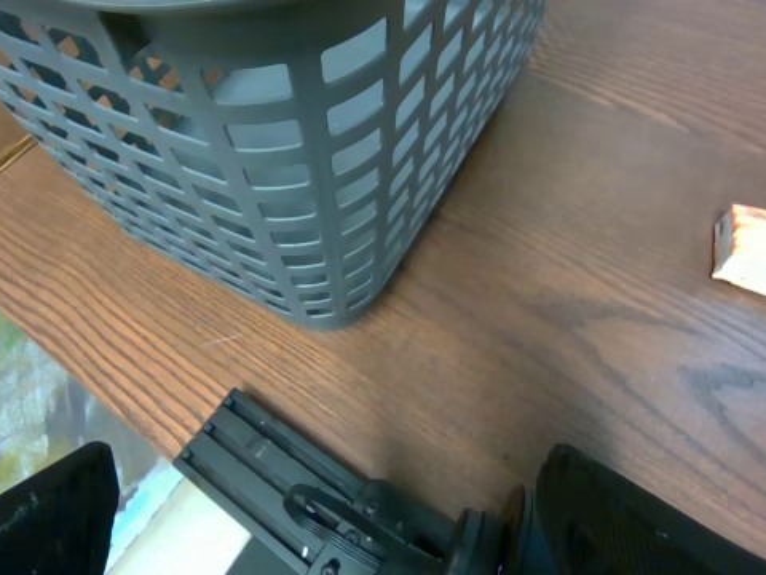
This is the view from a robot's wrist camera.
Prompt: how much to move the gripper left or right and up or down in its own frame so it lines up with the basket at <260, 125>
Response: left 2.1 centimetres, up 4.4 centimetres

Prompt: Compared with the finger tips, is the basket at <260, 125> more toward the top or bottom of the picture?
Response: top

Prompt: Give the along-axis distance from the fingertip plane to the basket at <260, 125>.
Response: roughly 11.8 centimetres

